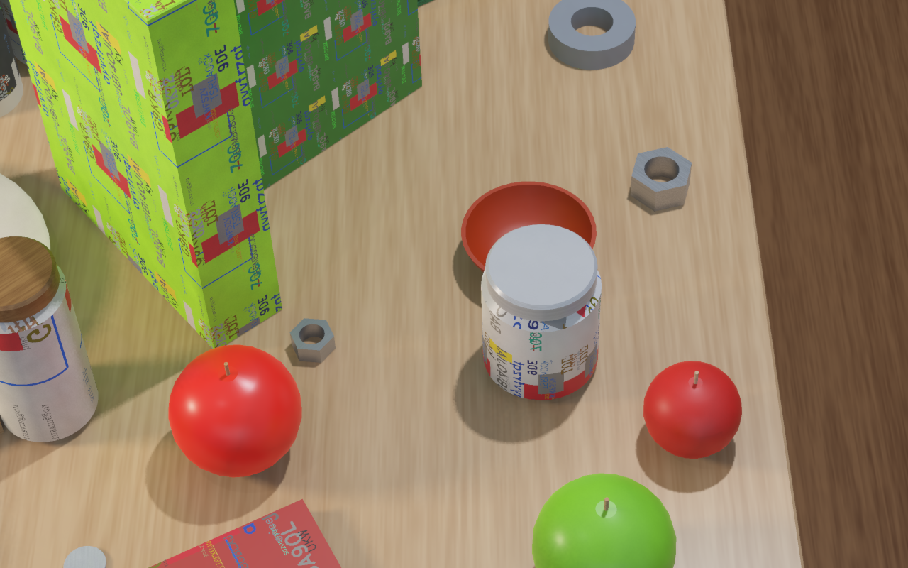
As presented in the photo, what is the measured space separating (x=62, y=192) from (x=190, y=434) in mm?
286

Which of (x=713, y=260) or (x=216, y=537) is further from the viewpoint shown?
(x=713, y=260)

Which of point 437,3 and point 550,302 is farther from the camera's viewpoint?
point 437,3

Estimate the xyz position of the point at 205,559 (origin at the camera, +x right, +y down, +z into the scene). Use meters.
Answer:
(-0.150, 0.166, 1.131)

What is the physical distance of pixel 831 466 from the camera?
2222 mm

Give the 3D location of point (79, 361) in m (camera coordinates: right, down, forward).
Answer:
(-0.233, 0.048, 1.168)

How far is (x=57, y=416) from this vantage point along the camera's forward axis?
118.0cm

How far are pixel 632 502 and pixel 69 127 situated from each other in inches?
18.07

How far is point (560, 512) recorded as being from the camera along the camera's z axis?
107.4cm

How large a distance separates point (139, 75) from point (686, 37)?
504mm

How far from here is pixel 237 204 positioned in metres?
1.167

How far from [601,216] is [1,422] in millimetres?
430

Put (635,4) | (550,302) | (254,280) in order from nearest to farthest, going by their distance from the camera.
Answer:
(550,302)
(254,280)
(635,4)

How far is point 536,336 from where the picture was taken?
1155 millimetres

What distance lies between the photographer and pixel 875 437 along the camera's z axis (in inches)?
88.47

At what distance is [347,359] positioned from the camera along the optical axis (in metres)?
1.239

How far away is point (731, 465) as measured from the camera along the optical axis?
117.6 cm
